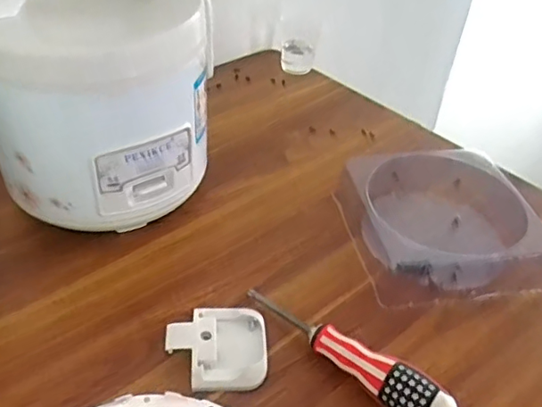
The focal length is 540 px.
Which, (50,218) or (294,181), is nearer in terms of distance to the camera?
(50,218)

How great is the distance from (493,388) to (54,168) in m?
0.401

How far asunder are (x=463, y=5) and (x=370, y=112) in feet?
2.455

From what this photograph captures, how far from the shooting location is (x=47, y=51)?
42.9 cm

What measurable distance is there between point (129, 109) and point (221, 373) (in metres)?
0.234

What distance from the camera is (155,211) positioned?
0.518 metres

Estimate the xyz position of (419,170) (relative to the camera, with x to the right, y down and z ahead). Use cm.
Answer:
(17.4, -3.9, 64.5)

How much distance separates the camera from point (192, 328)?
0.430 meters

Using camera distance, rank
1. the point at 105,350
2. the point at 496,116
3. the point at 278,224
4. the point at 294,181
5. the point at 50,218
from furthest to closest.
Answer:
the point at 496,116 → the point at 294,181 → the point at 278,224 → the point at 50,218 → the point at 105,350

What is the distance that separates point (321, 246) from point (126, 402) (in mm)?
245

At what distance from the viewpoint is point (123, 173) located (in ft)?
1.519

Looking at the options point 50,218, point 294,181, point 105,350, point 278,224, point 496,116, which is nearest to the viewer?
point 105,350

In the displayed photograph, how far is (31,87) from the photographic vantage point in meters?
0.431

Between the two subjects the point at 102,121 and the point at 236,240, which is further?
the point at 236,240

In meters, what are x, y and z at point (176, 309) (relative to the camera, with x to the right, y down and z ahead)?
(-0.082, 0.091, 0.465)

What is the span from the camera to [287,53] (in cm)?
83.0

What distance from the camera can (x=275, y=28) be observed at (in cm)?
88.2

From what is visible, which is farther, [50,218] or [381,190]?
[381,190]

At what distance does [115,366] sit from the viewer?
421 millimetres

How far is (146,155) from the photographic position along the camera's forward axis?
0.465 metres

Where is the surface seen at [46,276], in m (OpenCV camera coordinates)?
(-0.198, 0.064, 0.475)

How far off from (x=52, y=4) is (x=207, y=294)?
0.273 m

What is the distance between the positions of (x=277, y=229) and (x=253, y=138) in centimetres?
16.6
